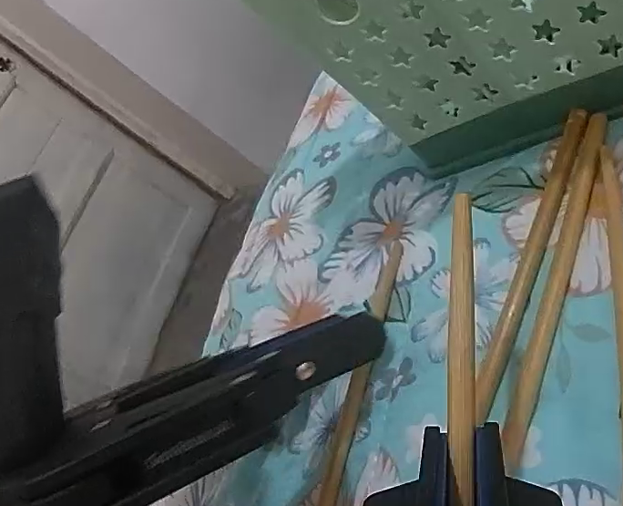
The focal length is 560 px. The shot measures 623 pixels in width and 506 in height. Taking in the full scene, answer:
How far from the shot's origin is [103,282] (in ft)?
5.30

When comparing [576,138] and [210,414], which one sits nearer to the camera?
[210,414]

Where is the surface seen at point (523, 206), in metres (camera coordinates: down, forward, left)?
(-0.018, 0.199, -0.079)

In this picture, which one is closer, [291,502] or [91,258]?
[291,502]

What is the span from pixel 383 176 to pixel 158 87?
4.533 feet

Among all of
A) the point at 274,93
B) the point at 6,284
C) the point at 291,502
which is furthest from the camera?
the point at 274,93

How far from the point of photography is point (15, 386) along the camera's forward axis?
14.2 cm

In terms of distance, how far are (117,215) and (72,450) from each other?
5.326 feet

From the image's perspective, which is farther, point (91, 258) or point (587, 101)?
point (91, 258)

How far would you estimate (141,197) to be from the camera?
1.72 metres

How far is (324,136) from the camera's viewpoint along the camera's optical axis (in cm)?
35.2

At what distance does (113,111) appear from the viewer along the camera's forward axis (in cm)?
162.1

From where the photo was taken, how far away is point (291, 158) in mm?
375

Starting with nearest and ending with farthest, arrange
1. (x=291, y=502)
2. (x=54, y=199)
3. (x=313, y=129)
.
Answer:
(x=291, y=502) → (x=313, y=129) → (x=54, y=199)

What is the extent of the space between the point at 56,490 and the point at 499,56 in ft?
0.66

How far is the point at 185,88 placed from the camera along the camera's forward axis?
1.55 metres

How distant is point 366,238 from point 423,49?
0.10m

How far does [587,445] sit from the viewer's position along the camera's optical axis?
135mm

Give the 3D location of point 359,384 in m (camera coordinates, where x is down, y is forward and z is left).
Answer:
(0.052, 0.217, -0.018)

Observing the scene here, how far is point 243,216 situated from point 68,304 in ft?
1.95

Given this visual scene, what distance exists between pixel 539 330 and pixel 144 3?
1.61 metres

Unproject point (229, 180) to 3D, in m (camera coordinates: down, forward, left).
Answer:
(-0.234, 1.799, 0.270)

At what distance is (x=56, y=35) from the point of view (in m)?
1.40
